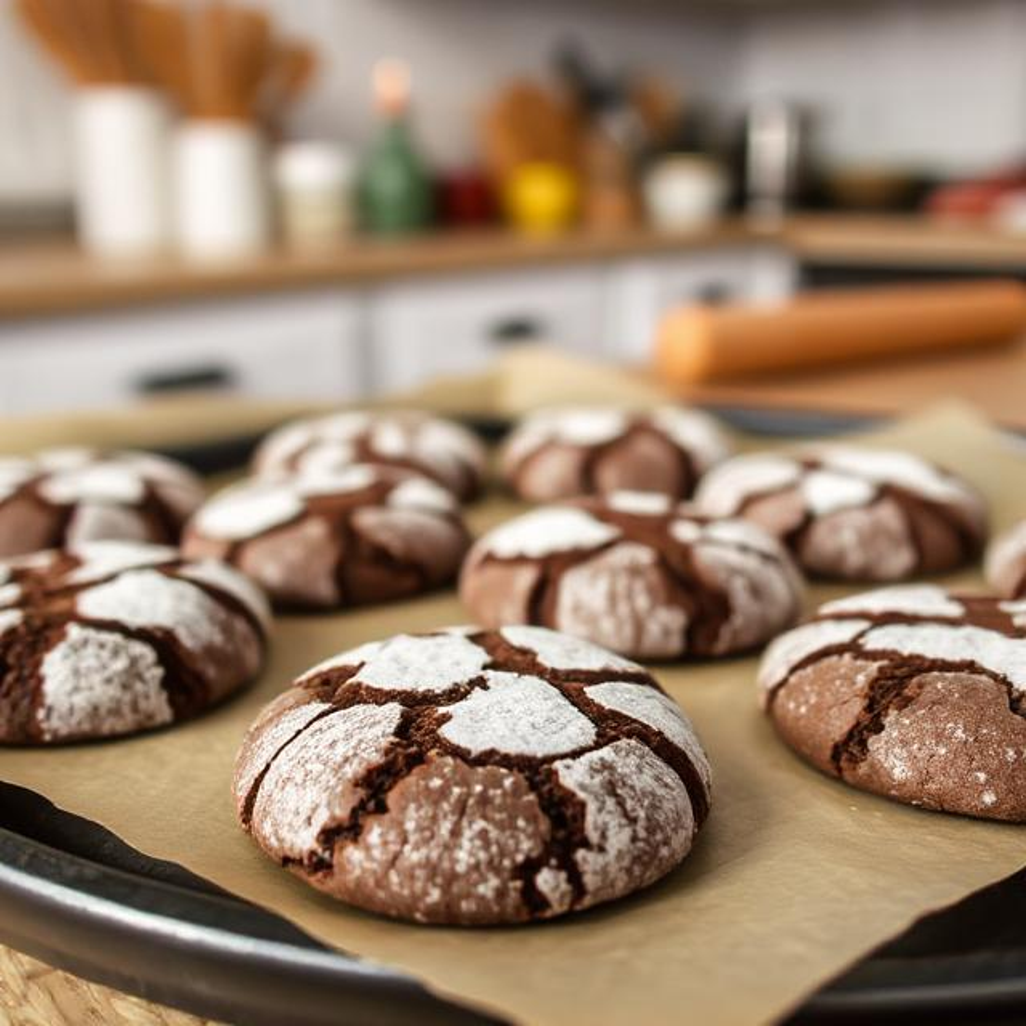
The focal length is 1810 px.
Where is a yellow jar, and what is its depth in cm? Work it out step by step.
Pixel: (541, 197)
Opposite edges: (504, 207), (577, 189)
Apparent span = √((577 − 504)² + (207 − 189)²) = 75 px
Actual span ≈ 9.0 cm
Distance from the camera = focal length × actual span / apparent span = 1810 × 9.0 / 75 = 217.2 cm
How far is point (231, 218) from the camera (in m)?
1.858
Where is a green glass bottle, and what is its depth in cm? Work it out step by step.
Pixel: (393, 162)
Opposite edges: (391, 61), (395, 233)
Apparent span = √((395 − 391)² + (233 − 61)²) = 172 px
Actual span ≈ 19.3 cm
Distance from the camera = focal length × actual span / apparent span = 1810 × 19.3 / 172 = 203.1 cm
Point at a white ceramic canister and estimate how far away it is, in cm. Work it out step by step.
Pixel: (121, 170)
Opposite edges: (117, 85), (125, 255)
Apparent span = √((125 − 117)² + (255 − 85)²) = 170 px
Actual span ≈ 17.4 cm
Distance from the camera = focal length × actual span / apparent span = 1810 × 17.4 / 170 = 185.3 cm
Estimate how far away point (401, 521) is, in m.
1.149
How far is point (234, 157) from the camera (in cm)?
185.2
